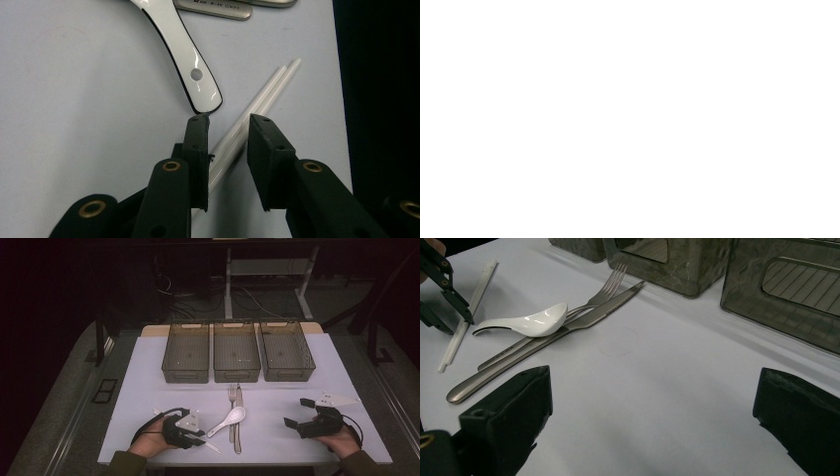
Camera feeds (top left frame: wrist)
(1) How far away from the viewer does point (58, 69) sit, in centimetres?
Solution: 12.8
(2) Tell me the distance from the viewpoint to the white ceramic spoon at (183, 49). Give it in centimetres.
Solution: 11.7
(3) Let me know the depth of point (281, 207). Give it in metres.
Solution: 0.076
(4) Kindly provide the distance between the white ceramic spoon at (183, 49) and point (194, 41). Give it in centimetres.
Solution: 2.1
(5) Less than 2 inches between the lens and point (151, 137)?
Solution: no
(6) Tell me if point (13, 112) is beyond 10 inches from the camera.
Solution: no
